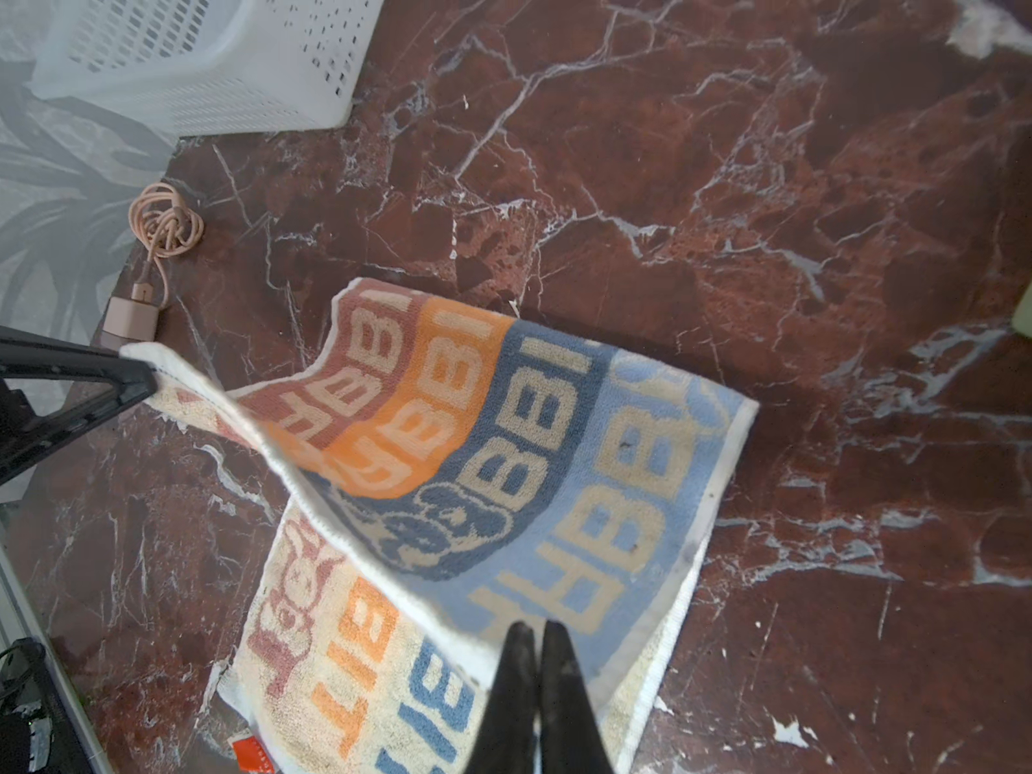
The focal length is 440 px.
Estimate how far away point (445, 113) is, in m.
0.325
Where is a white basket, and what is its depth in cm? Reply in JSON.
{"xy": [195, 66], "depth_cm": 27.9}
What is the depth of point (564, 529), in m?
0.205
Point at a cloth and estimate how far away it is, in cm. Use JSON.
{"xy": [506, 463], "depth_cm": 23.8}
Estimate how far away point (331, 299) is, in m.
0.339
